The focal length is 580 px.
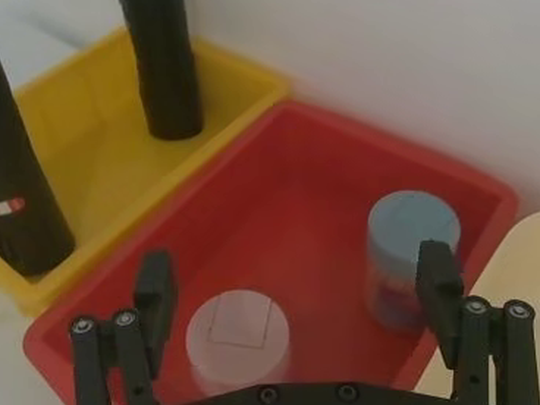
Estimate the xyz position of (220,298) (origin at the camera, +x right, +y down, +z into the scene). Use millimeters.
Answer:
(-24, 47, 290)

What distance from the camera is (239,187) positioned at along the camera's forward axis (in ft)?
1.316

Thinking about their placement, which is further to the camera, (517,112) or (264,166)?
(264,166)

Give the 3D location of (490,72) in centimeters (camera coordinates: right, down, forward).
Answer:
(12.8, -7.5, 32.8)

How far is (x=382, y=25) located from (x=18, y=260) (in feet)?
0.929

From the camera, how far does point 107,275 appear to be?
321 mm

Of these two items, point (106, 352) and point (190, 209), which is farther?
point (190, 209)

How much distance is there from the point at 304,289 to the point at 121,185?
0.174m

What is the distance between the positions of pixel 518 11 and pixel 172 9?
0.230 metres

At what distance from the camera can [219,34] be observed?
45.9 centimetres

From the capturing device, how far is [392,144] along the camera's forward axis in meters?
0.379

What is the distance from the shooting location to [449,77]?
348mm

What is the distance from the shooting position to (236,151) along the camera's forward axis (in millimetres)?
384

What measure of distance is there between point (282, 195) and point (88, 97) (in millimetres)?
191

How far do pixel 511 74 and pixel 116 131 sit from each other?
0.327 m

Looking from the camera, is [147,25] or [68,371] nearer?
[68,371]

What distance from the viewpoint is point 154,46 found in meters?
0.418

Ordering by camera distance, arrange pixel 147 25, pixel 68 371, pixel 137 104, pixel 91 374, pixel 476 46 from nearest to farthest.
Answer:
pixel 91 374 < pixel 68 371 < pixel 476 46 < pixel 147 25 < pixel 137 104

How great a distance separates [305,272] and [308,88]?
0.138 m

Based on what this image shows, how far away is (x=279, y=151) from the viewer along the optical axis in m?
0.425

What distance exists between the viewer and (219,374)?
0.868 feet

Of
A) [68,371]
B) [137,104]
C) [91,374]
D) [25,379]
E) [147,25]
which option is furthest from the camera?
[137,104]

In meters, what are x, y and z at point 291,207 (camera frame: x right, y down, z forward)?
(0.016, 0.003, 0.434)
